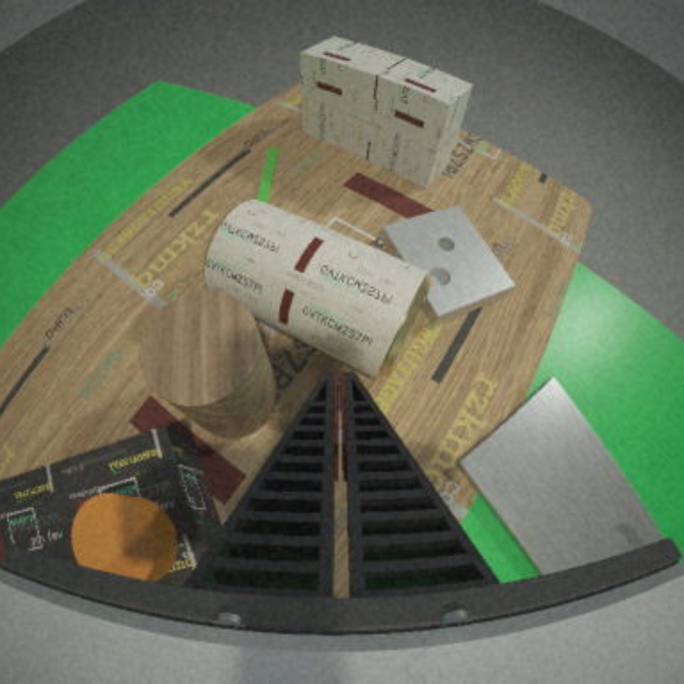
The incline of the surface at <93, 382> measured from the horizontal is 0 degrees.
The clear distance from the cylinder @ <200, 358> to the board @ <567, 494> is 11.2 cm.
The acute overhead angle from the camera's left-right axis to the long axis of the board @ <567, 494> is 55 degrees.
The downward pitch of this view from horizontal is 66 degrees.
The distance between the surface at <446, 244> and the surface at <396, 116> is 10.8 cm.
